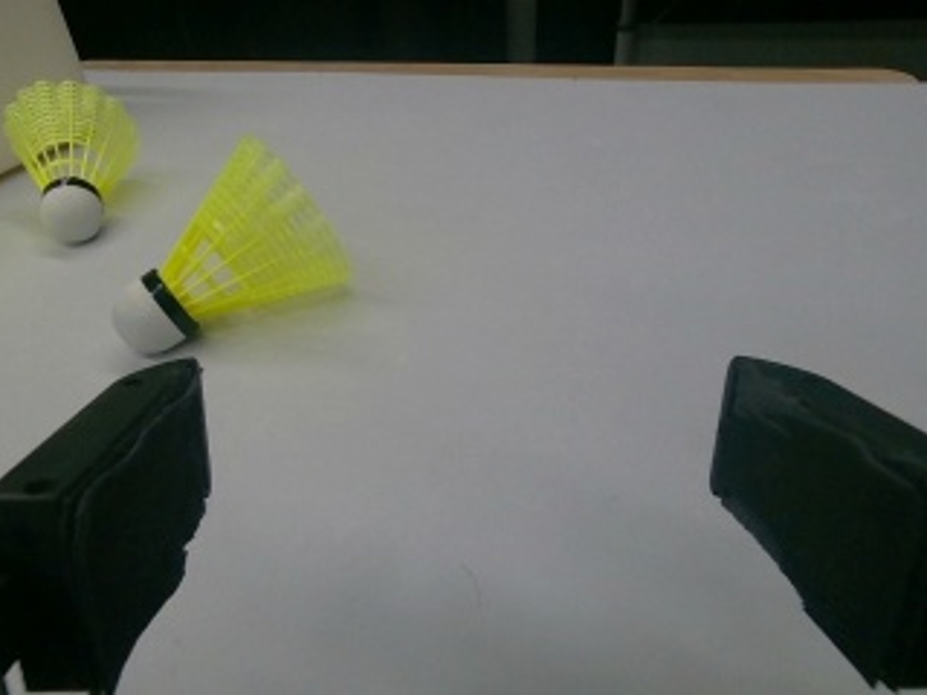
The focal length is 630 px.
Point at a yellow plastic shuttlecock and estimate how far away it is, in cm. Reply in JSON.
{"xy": [259, 253], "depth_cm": 21.6}
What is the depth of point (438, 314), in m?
0.229
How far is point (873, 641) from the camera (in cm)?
6.8
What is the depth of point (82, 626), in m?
0.062
